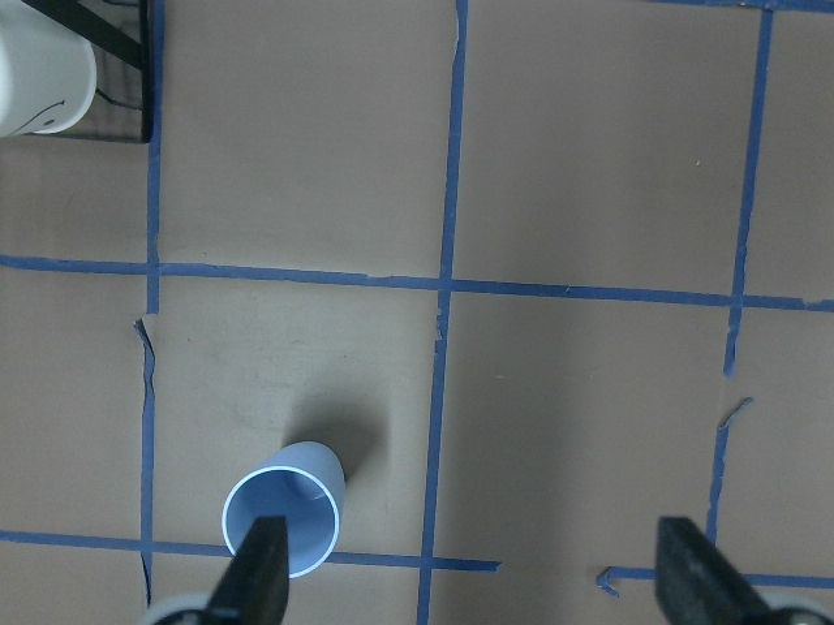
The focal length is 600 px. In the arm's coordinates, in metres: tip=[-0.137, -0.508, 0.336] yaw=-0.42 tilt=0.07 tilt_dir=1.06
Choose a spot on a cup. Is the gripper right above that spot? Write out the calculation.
Cup: at (296, 485)
Where the gripper would land: (436, 366)
Error right in the picture ≈ -0.121 m
Error up in the picture ≈ -0.098 m
Picture right, in the arm's axes = (cos(yaw), sin(yaw)) = (cos(-0.42), sin(-0.42)) = (0.913, -0.408)
Picture up, in the arm's axes = (-sin(yaw), cos(yaw)) = (0.408, 0.913)
Move = error right · picture right + error up · picture up = -0.121 · (0.913, -0.408) + (-0.098) · (0.408, 0.913) = (-0.150, -0.040) m
Goal = tip + move = (-0.137, -0.508) + (-0.150, -0.040) = (-0.287, -0.548) m
Distance to move = √((-0.150)² + (-0.040)²) = 0.155 m
Lined up (within 0.02 m)? 0.155 ≥ 0.02, so no
